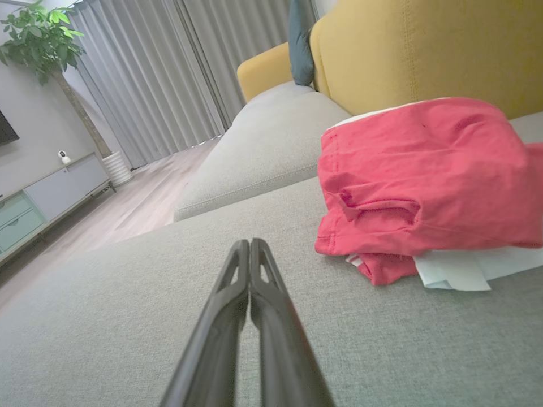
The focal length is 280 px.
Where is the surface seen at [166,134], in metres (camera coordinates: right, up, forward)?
(-1.476, 0.969, 3.878)

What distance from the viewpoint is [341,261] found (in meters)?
0.252

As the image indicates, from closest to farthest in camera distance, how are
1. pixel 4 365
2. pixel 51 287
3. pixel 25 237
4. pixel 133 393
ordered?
pixel 133 393 → pixel 4 365 → pixel 51 287 → pixel 25 237

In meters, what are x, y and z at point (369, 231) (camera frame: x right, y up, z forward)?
(0.076, -0.022, 0.223)

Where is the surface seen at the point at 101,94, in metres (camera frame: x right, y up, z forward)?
(-2.277, 1.475, 3.652)

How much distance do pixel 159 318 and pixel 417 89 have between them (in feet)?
1.842

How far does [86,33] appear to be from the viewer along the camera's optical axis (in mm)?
3360

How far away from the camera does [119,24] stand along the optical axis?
3331 mm

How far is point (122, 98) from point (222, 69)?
1.412m

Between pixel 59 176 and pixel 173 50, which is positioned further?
pixel 173 50

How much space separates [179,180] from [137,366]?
2.402 meters

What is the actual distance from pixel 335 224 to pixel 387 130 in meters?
0.104

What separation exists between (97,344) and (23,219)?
2.403 meters

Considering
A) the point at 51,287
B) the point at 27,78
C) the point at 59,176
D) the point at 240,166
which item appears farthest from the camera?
the point at 27,78

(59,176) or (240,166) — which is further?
(59,176)

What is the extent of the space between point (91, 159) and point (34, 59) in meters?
1.133

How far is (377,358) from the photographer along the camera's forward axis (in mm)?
174

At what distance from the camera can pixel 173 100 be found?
12.119 ft

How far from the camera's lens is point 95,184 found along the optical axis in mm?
2782

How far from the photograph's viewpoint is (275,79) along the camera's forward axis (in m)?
2.747

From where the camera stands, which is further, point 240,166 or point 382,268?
point 240,166

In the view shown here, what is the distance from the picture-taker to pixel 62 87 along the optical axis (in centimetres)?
301.5

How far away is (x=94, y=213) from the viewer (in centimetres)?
256.8
